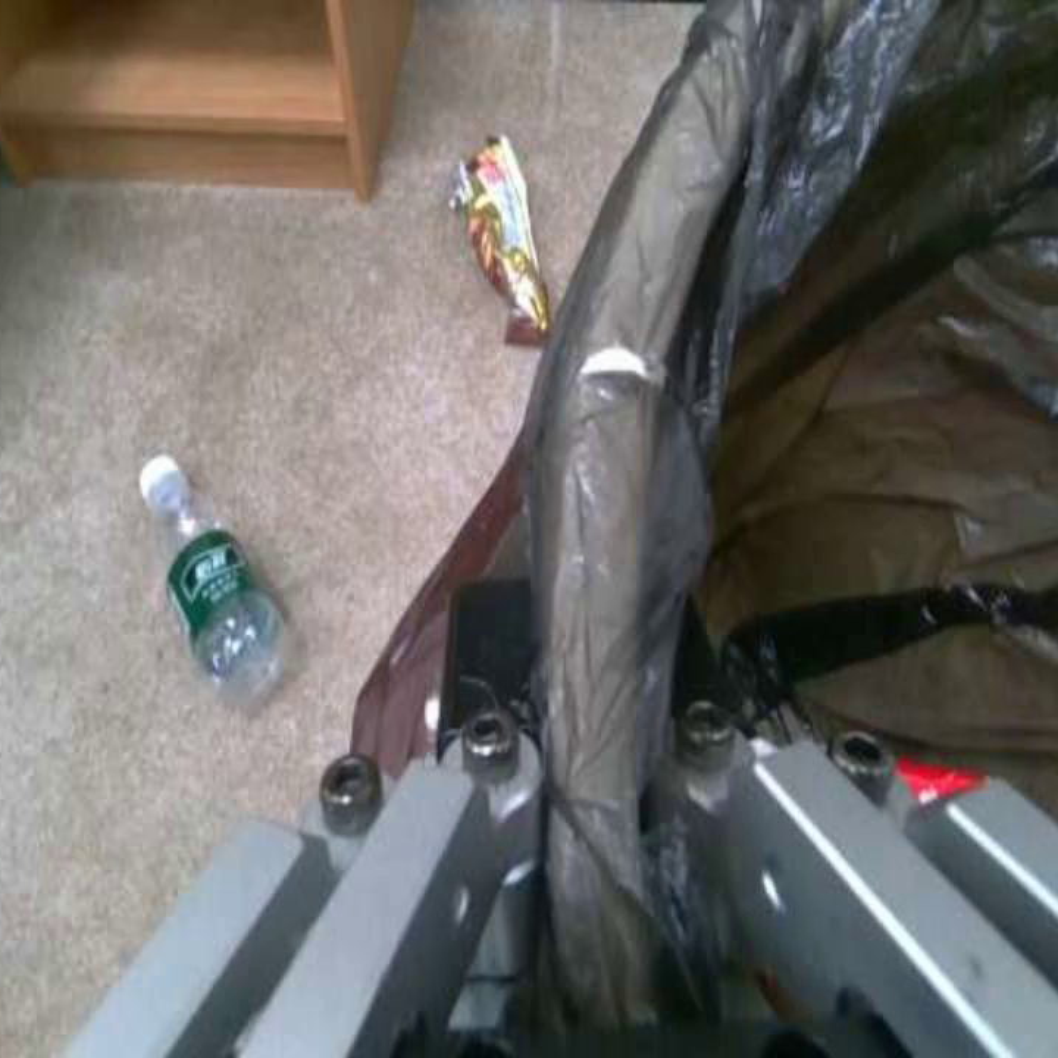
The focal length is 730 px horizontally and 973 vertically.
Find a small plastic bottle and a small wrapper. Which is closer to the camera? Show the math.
Small plastic bottle: at (228, 614), depth ≈ 52.5 cm
Small wrapper: at (492, 196), depth ≈ 73.1 cm
Compare the depths: 52.5 < 73.1
Closer: small plastic bottle
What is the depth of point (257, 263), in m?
0.750
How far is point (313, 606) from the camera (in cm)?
58.2
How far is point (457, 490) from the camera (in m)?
0.615
